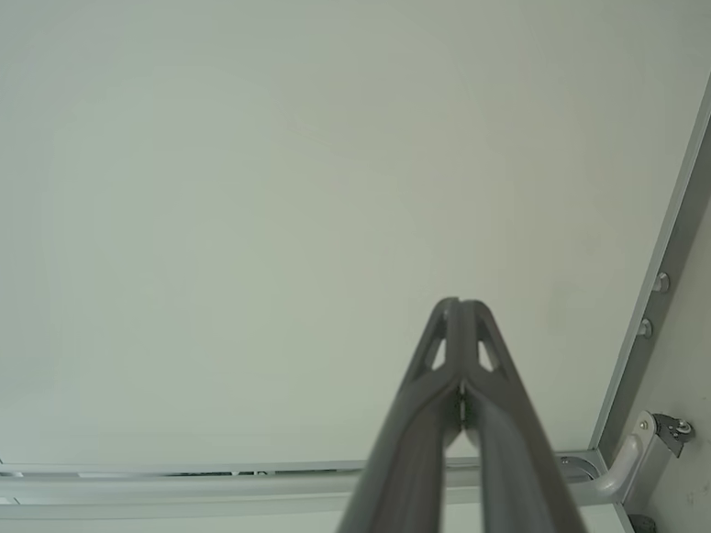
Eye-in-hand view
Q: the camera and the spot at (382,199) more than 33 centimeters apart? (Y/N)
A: Y
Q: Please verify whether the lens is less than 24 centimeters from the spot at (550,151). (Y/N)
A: N
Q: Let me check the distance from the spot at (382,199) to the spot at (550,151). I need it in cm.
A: 24.9 centimeters
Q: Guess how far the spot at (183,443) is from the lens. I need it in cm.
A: 90.1 centimeters
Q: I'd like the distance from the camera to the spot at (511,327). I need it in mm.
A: 738 millimeters
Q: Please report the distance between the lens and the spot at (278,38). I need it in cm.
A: 57.0 centimeters
